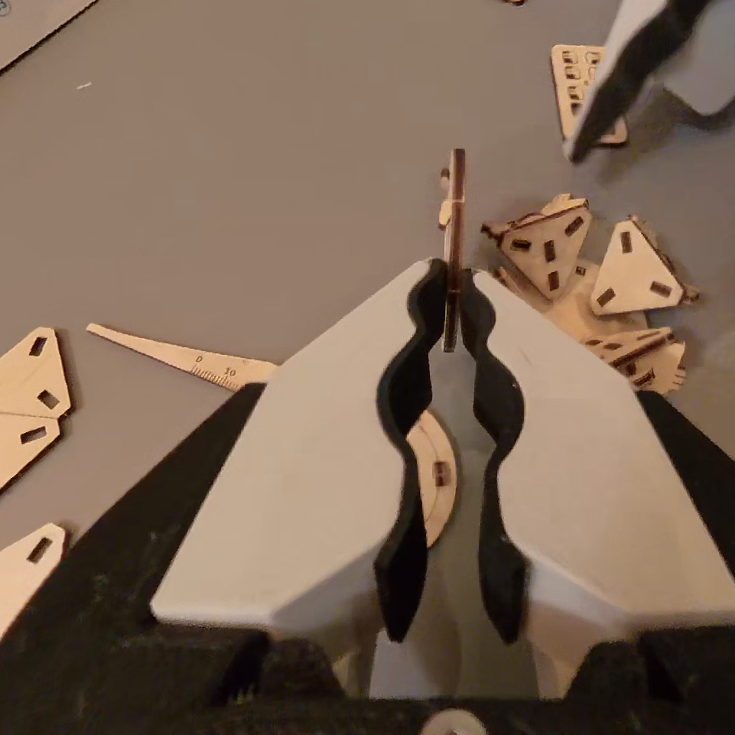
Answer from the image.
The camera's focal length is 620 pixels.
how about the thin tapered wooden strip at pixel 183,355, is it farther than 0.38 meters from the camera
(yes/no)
No.
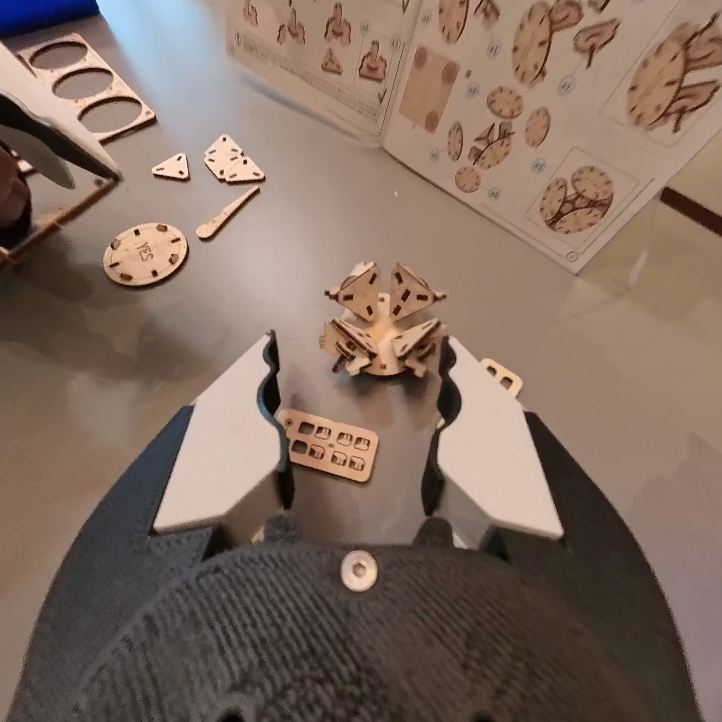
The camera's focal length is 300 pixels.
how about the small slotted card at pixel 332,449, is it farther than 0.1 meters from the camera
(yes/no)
Yes.
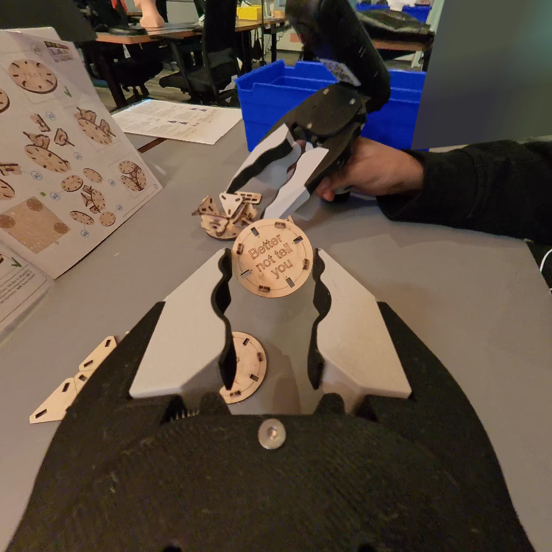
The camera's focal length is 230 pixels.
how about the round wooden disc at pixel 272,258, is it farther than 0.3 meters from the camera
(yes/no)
No.
